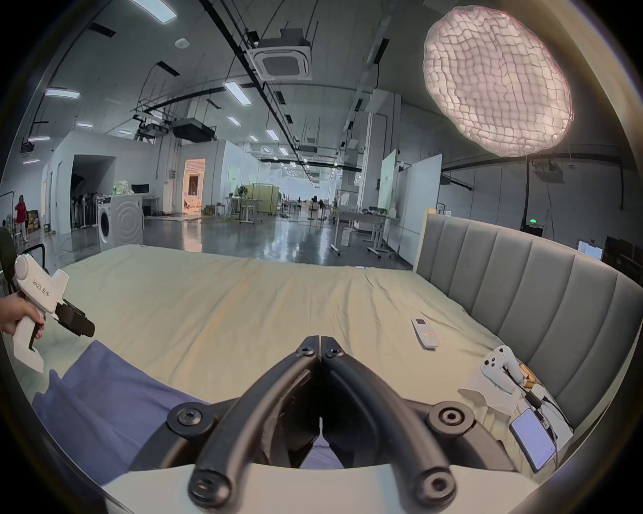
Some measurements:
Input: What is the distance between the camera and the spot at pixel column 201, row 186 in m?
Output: 6.01 meters.
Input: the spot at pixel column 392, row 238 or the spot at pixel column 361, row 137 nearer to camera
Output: The spot at pixel column 392, row 238.
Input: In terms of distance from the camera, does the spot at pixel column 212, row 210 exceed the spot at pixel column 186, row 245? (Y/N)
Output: Y.
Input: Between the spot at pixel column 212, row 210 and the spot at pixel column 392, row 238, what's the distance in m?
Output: 5.97 meters.
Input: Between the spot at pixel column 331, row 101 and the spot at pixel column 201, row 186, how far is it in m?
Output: 5.77 meters.
